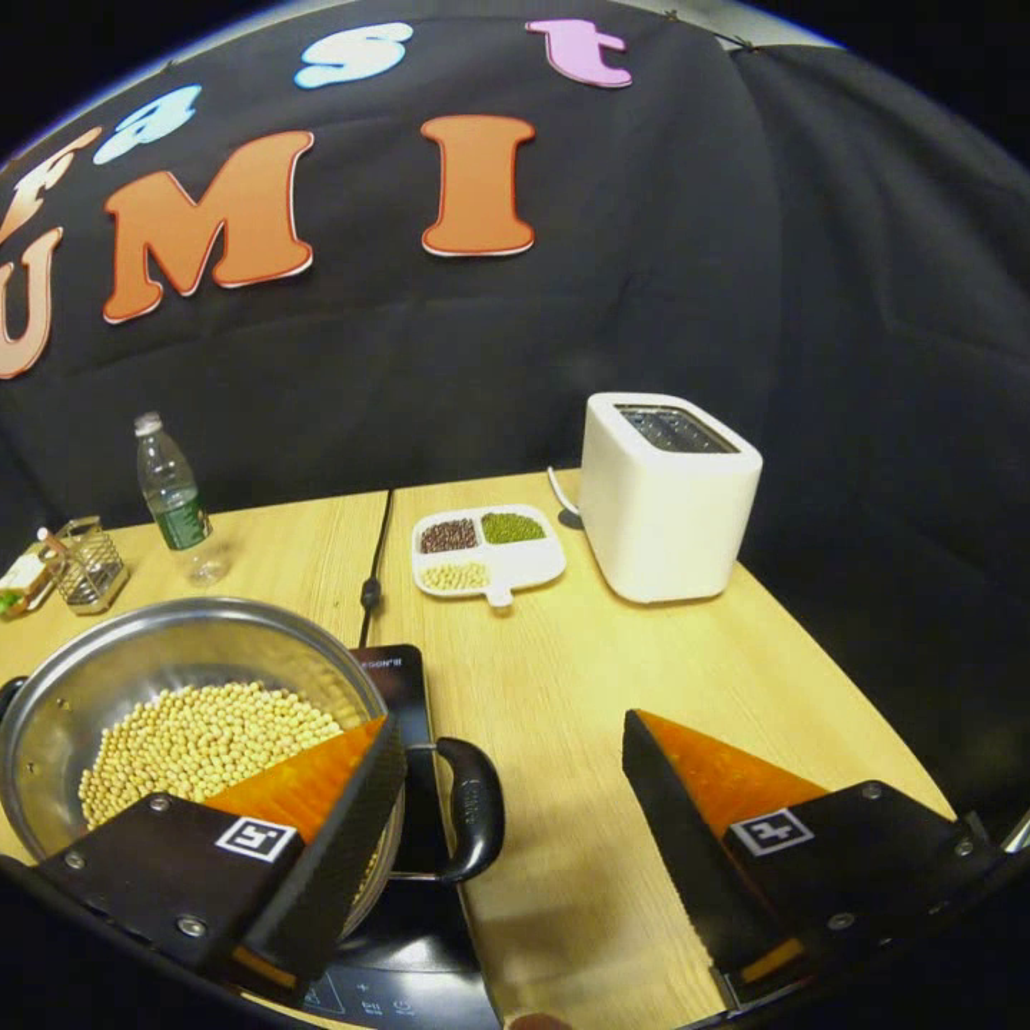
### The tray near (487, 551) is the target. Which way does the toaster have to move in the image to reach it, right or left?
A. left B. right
A

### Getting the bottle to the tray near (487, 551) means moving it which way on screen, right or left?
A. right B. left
A

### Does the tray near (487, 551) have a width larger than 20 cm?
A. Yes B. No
B

